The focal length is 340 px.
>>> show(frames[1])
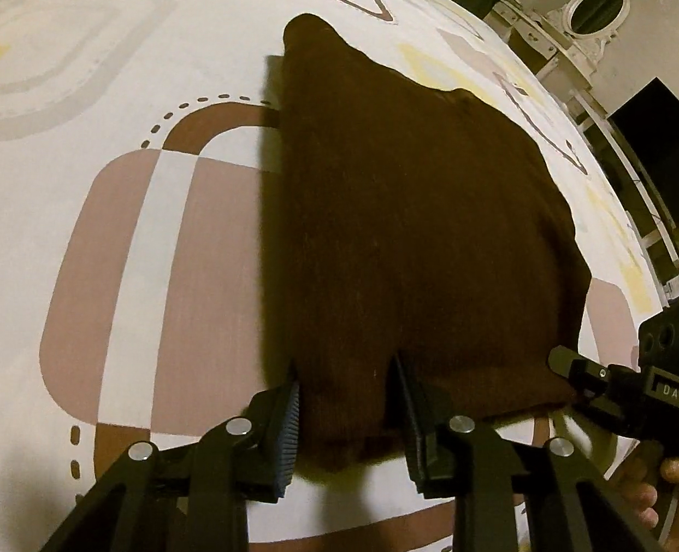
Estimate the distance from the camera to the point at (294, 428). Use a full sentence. The estimated depth of the point at (294, 428) from the camera is 3.5 inches.
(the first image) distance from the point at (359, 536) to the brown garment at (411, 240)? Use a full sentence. In the real scene, the point at (359, 536) and the brown garment at (411, 240) are separated by 4.5 inches, point to point.
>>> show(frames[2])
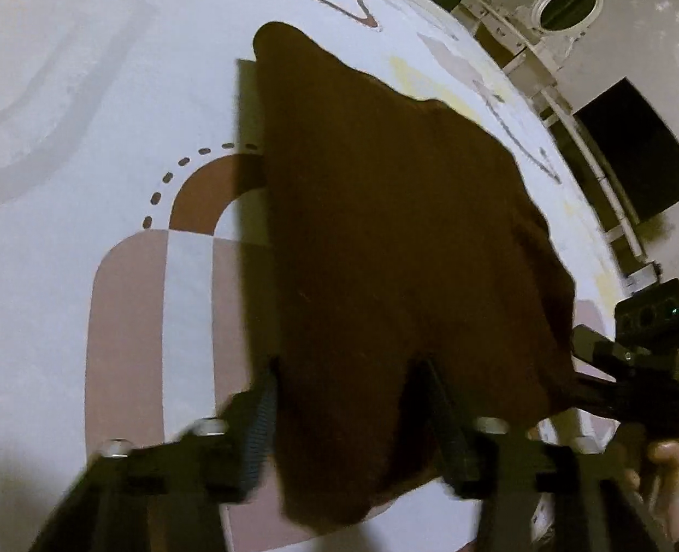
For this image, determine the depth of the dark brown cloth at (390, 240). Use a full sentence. The z-distance from the camera to the dark brown cloth at (390, 240) is 5.2 inches.
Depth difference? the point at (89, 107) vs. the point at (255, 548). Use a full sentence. From the viewpoint, the point at (89, 107) is farther than the point at (255, 548) by approximately 1.2 inches.
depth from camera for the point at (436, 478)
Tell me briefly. The point at (436, 478) sits 4.9 inches from the camera.
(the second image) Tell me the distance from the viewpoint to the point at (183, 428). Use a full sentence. The camera sees the point at (183, 428) at a depth of 3.4 inches.
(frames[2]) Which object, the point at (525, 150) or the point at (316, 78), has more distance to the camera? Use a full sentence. Of the point at (525, 150) and the point at (316, 78), the one farther from the camera is the point at (525, 150).
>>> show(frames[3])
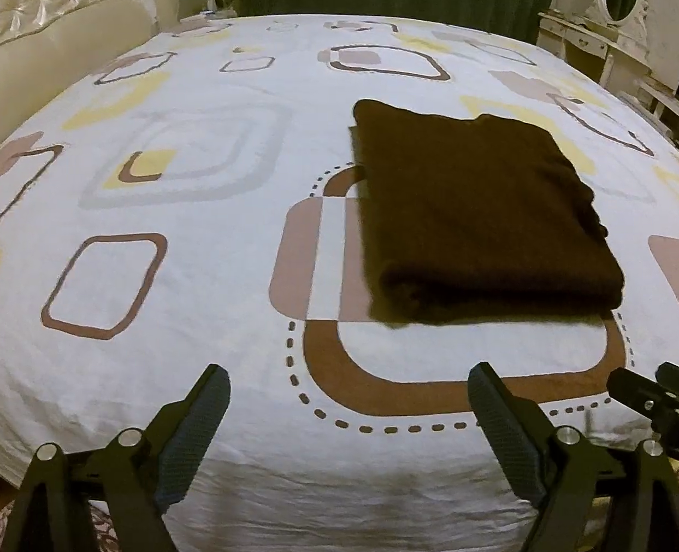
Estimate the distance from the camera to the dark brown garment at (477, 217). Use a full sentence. The z-distance from the camera to the dark brown garment at (477, 217) is 7.5 inches.
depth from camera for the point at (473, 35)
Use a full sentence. Relative to the camera, the point at (473, 35) sits at a depth of 36.9 inches.
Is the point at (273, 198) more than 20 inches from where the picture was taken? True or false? false
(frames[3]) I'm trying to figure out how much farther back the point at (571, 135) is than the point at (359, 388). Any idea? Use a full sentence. Along the optical axis, the point at (571, 135) is offset behind the point at (359, 388) by 8.9 inches.
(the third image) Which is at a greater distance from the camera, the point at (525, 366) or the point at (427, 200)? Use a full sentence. Between the point at (525, 366) and the point at (427, 200), the one lying at greater depth is the point at (427, 200).
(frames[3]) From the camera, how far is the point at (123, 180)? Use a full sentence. The picture puts the point at (123, 180) at a depth of 11.1 inches.
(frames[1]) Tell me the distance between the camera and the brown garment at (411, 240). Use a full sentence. The brown garment at (411, 240) appears at a camera distance of 5.2 inches.
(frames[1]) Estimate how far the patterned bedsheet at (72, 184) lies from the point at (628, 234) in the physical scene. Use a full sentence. In the real scene, the point at (628, 234) and the patterned bedsheet at (72, 184) are separated by 33.0 inches, point to point.
